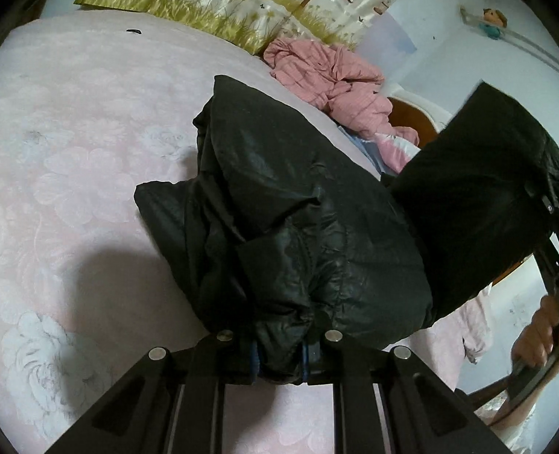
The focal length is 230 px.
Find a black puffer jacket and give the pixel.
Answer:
(297, 225)

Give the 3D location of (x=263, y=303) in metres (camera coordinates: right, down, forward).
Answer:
(-0.006, 0.029, 0.083)

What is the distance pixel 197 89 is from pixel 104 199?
0.309 m

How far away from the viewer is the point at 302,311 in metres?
0.081

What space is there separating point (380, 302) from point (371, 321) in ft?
0.039

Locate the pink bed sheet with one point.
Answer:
(67,141)

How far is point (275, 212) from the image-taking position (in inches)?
3.69

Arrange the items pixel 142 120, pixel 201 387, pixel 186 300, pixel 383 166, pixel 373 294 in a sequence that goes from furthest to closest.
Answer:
pixel 383 166 > pixel 142 120 > pixel 186 300 > pixel 373 294 > pixel 201 387

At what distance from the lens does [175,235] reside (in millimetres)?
131

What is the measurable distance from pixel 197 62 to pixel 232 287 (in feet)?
1.965

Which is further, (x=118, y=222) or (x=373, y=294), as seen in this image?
(x=118, y=222)

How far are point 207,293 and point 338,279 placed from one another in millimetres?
65

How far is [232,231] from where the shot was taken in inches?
3.87

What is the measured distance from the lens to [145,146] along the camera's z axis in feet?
0.631

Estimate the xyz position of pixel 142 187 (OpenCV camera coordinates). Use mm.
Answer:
(-99, -29, 140)

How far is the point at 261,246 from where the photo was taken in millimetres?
87

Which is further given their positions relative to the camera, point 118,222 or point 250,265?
point 118,222

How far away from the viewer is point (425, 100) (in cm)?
105.4

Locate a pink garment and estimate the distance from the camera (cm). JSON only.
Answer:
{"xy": [330, 79], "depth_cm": 86.6}

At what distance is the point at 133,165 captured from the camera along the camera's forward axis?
0.560 feet
